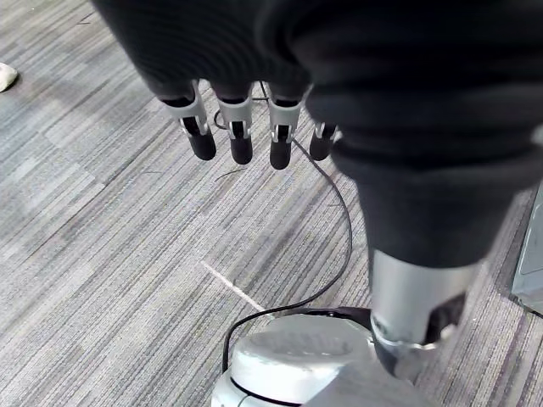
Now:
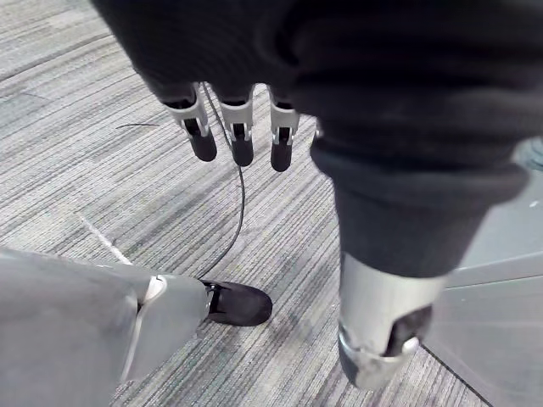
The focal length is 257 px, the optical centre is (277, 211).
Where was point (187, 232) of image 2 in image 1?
[292, 262]
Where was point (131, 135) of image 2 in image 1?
[226, 183]
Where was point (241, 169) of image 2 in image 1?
[329, 188]
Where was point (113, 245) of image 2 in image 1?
[234, 285]
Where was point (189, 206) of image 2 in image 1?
[288, 236]
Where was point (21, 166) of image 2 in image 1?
[154, 232]
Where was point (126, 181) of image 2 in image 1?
[232, 225]
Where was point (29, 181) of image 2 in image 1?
[162, 243]
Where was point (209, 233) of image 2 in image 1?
[312, 259]
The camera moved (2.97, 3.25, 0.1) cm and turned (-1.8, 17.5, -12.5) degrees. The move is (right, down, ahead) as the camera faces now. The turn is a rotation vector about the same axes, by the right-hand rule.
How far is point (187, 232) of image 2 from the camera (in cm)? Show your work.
Same point in image 1: (292, 262)
Lens distortion: small
Corrected for the turn = (292, 262) rotated by (1.8, -17.5, 12.5) degrees = (202, 249)
Disparity in y = 249 - 232 = 17 px
Pixels from centre = 249 - 211 = 38 px
Depth = (focal length · move down - pixels from centre · move ahead) / disparity = (257 · 3.25 - 38 · 0.1) / 17 = (835.25 - 3.8) / 17 = 831.45 / 17 = 48.9 cm
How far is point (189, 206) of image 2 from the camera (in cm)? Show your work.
Same point in image 1: (288, 236)
Lens distortion: small
Corrected for the turn = (288, 236) rotated by (1.8, -17.5, 12.5) degrees = (204, 222)
Disparity in y = 222 - 206 = 16 px
Pixels from centre = 222 - 211 = 11 px
Depth = (focal length · move down - pixels from centre · move ahead) / disparity = (257 · 3.25 - 11 · 0.1) / 16 = (835.25 - 1.1) / 16 = 834.15 / 16 = 52.1 cm
